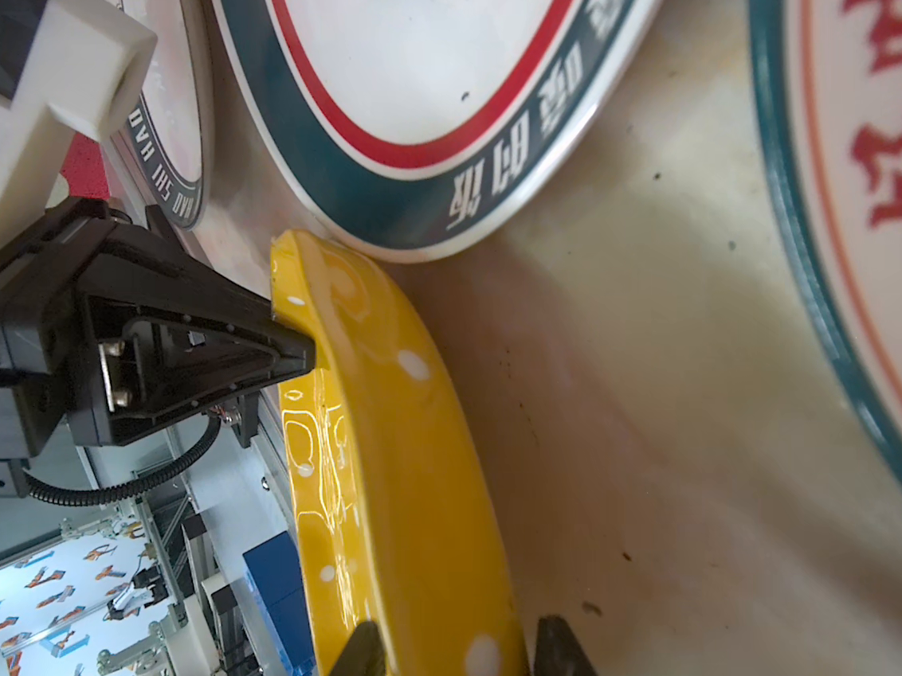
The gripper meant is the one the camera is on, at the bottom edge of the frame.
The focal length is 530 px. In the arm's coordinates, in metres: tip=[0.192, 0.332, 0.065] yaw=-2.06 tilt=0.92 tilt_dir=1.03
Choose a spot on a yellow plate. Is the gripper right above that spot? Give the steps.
Yellow plate: pixel (401, 555)
Spot straight below the gripper: (620, 520)
Error right in the image ≈ -0.005 m
Error up in the image ≈ 0.021 m (as if seen from straight overhead; perspective puts the point's pixel below the landing spot)
Image right, in the arm's axes = (cos(yaw), sin(yaw)) = (cos(-2.06), sin(-2.06)) = (-0.470, -0.883)
Image up, in the arm's axes = (-sin(yaw), cos(yaw)) = (0.883, -0.470)
Move = error right × image right + error up × image up = -0.005 × (-0.470, -0.883) + 0.021 × (0.883, -0.470) = (0.021, -0.005) m
Goal = tip + move = (0.192, 0.332) + (0.021, -0.005) = (0.213, 0.327) m
Distance to move = √(0.021² + (-0.005)²) = 0.022 m
Lined up (within 0.02 m)? 0.022 ≥ 0.02, so no
